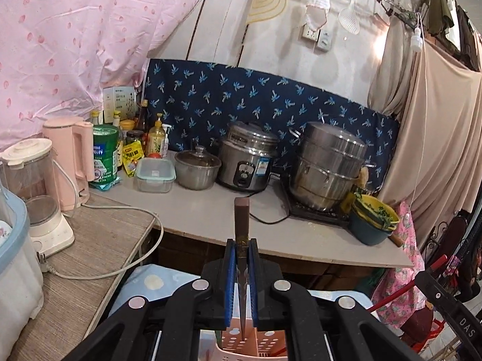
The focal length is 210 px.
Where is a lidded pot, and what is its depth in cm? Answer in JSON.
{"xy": [197, 169], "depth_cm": 75.3}
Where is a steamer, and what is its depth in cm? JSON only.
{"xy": [329, 167], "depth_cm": 70.7}
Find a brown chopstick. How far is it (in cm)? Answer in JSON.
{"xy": [242, 221], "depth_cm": 10.5}
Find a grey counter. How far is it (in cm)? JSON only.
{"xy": [207, 214], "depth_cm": 66.8}
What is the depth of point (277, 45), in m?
0.915
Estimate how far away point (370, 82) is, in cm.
97.2
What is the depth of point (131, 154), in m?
0.780
